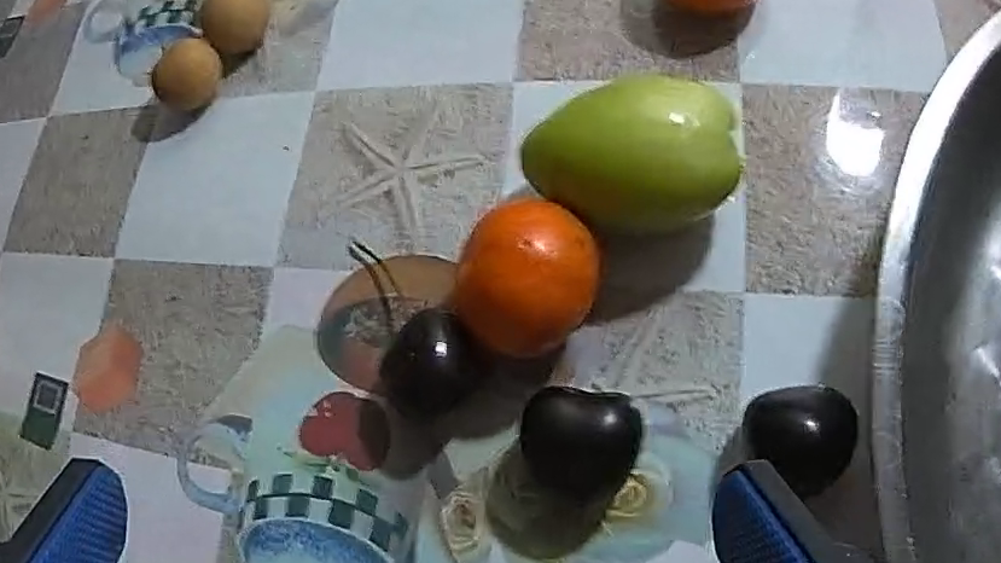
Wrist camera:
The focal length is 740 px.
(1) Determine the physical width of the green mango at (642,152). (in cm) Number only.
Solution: 3.7
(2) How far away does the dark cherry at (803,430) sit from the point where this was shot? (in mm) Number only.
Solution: 140
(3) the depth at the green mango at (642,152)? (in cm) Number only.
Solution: 16.0
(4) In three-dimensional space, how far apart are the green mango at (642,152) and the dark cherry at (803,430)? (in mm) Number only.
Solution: 71
